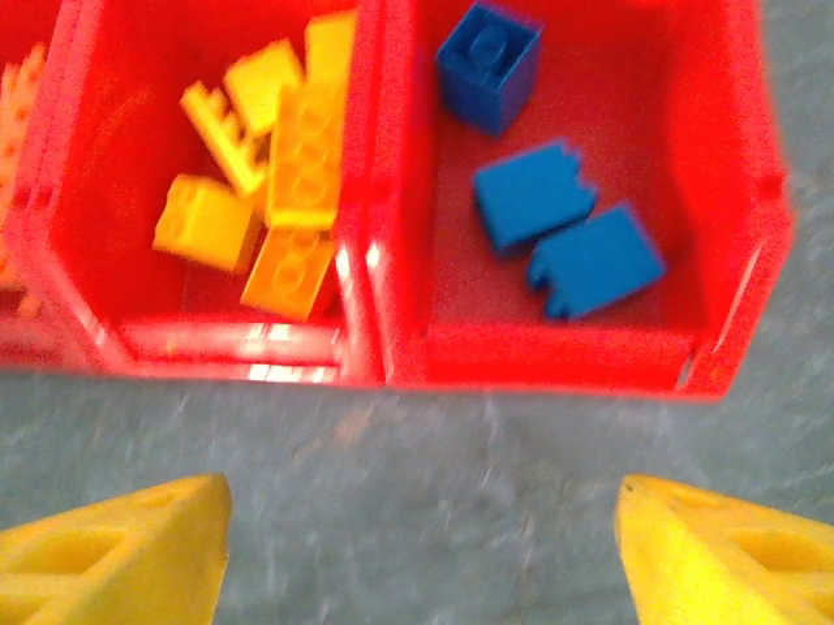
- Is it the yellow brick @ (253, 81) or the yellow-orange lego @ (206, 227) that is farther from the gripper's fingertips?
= yellow brick
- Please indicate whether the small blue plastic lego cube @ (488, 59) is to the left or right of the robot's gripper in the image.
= right
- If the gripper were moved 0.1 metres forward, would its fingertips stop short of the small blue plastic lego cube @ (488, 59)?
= Yep.
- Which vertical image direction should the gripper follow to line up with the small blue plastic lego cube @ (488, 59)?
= up
